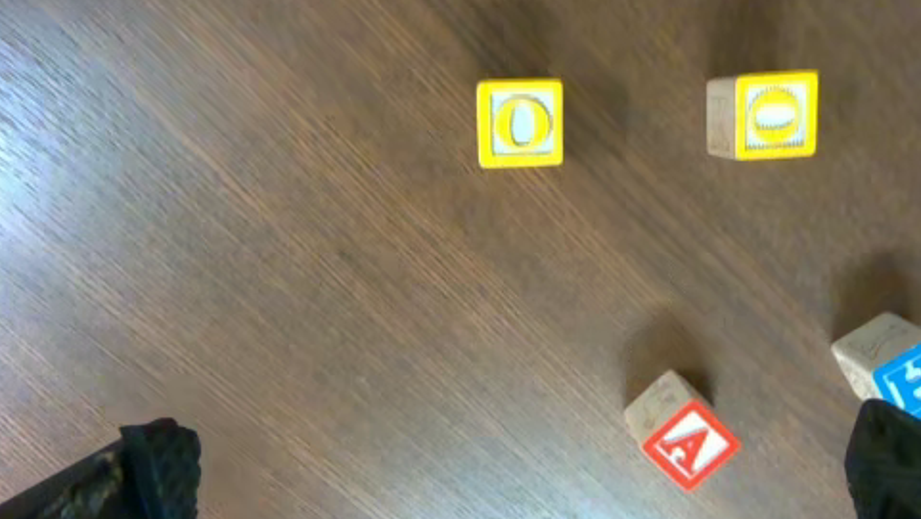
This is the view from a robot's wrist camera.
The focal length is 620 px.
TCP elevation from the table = 0.169 meters
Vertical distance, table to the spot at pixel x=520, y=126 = 0.030 meters
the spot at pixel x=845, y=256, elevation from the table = 0.000 meters
